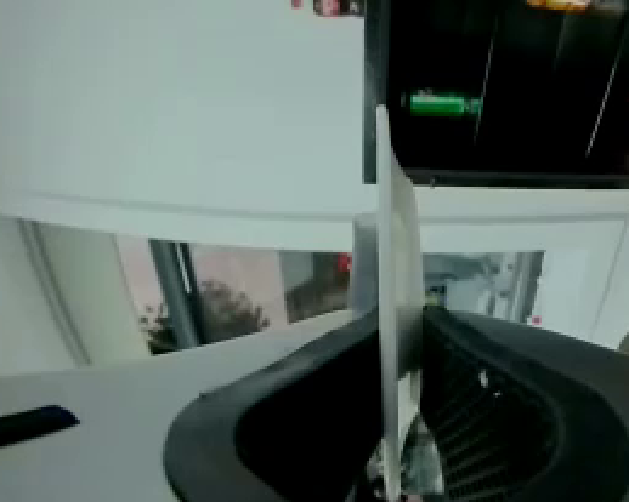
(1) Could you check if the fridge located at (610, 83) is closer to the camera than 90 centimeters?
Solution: Yep
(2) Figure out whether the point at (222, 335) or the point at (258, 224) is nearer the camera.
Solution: The point at (258, 224)
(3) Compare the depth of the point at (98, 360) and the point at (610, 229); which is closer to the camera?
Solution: The point at (610, 229)
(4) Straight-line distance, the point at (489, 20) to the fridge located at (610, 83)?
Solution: 32.1 centimeters
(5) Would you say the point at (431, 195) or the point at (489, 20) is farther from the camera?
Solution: The point at (431, 195)
